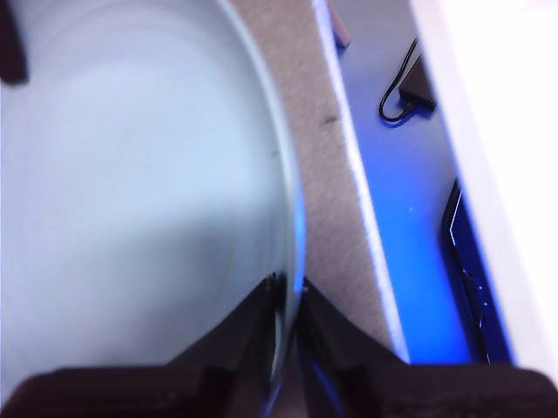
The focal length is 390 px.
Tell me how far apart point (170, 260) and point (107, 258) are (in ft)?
0.109

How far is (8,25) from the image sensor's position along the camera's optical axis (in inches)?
7.62

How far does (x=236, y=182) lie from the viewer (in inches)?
7.06

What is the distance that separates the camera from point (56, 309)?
0.628 feet

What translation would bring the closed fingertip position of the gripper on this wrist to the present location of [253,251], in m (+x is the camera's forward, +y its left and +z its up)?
(0.049, 0.015, 0.012)

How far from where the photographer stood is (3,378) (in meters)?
0.189

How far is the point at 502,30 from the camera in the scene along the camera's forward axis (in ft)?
0.720

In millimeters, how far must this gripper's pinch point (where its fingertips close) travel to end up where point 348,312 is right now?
102

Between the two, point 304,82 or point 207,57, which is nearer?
point 207,57

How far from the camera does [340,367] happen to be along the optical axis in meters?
0.077

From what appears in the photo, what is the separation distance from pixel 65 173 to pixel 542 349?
0.243 metres

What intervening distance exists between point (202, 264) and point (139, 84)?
92 mm

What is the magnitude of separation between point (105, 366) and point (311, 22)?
0.759ft

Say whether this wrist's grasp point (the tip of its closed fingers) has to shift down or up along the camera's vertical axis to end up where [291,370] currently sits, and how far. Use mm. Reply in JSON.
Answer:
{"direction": "down", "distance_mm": 58}

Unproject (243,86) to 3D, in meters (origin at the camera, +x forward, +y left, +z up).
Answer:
(0.179, 0.019, 0.056)

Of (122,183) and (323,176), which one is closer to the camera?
(122,183)

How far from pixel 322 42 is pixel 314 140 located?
66 millimetres

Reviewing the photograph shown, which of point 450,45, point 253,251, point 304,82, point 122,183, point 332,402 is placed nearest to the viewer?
point 332,402

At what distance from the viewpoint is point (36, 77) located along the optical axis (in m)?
0.203

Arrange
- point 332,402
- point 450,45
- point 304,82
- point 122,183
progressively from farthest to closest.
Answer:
point 304,82, point 450,45, point 122,183, point 332,402

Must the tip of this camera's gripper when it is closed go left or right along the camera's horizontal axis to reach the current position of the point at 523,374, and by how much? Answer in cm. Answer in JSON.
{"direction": "right", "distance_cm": 3.2}

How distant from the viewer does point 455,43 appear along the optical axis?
8.80 inches

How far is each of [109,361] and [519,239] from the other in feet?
0.670

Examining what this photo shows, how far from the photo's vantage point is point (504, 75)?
21.4 centimetres

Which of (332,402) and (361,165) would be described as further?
(361,165)

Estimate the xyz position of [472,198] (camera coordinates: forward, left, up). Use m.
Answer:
(0.205, -0.096, 0.006)

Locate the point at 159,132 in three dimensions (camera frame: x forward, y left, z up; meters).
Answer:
(0.190, 0.060, 0.037)
